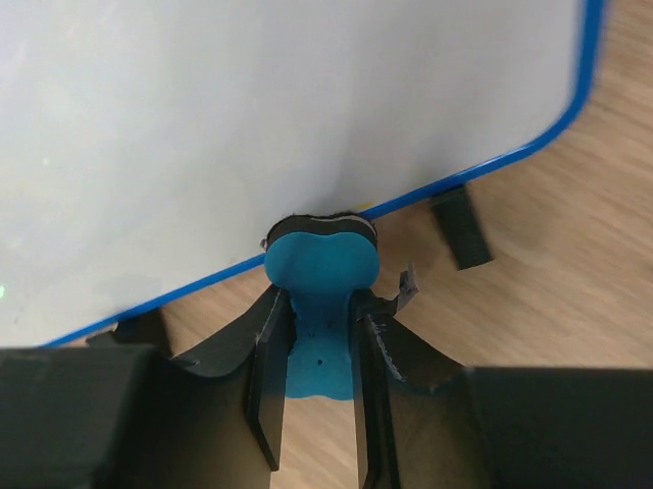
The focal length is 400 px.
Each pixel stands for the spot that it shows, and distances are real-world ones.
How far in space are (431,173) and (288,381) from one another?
88 mm

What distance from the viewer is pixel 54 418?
31 millimetres

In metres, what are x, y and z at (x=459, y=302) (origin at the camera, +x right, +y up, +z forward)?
(0.051, -0.023, 0.155)

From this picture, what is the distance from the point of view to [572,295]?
5.66 inches

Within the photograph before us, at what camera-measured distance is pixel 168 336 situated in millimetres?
193

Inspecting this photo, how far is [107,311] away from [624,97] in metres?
0.230

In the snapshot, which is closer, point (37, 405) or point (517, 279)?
point (37, 405)

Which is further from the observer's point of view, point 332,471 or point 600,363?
point 332,471

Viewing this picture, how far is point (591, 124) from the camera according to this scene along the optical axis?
14.1 centimetres

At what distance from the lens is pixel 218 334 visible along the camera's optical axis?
0.094 metres

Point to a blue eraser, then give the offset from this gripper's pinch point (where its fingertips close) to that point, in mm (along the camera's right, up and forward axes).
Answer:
[321,270], offset (1, 10, -26)

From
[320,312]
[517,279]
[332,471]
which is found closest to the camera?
[320,312]

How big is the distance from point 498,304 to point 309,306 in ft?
0.243

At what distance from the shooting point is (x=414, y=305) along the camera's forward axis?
0.523 ft

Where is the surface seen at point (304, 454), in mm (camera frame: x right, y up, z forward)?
(-10, -93, 174)

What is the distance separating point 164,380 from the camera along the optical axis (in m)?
0.039

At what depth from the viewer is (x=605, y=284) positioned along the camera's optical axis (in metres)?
0.141

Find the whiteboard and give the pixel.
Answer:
(255, 122)

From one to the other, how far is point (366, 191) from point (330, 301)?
43 mm
